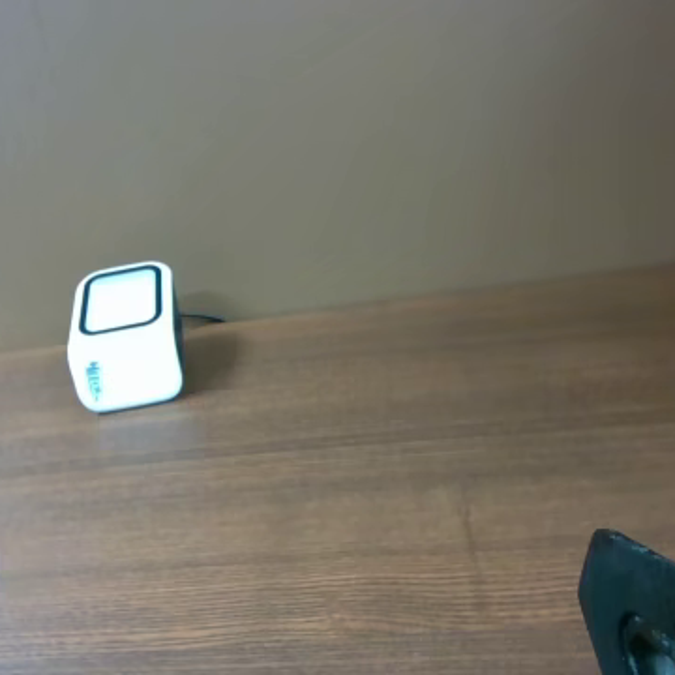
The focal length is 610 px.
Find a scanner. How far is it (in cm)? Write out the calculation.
Position in the image: (126, 338)
Edge pixels: (69, 340), (181, 334)
Span in pixels = sqrt((181 - 69)^2 + (340 - 334)^2) = 112 px
Actual span: about 9.4 cm
Depth = focal length * actual span / span in pixels = 610 * 9.4 / 112 = 51.2 cm
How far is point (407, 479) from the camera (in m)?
0.382
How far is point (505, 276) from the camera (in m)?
0.616
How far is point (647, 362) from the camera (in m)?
0.455
